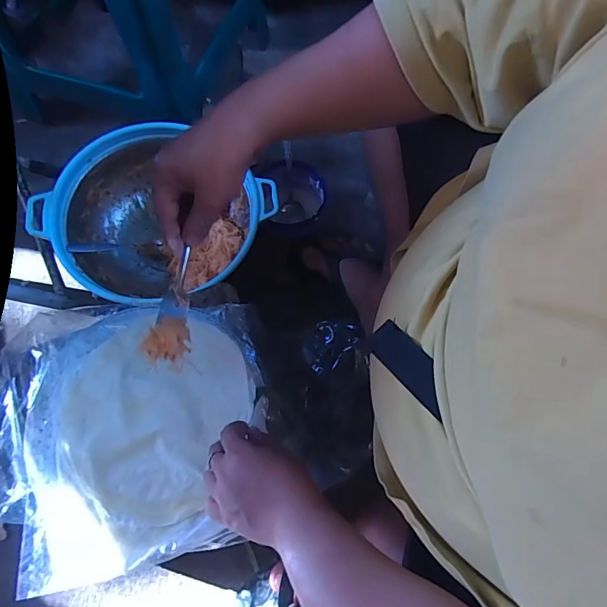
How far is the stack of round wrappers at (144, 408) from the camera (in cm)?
44.3
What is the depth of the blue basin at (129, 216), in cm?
59.6
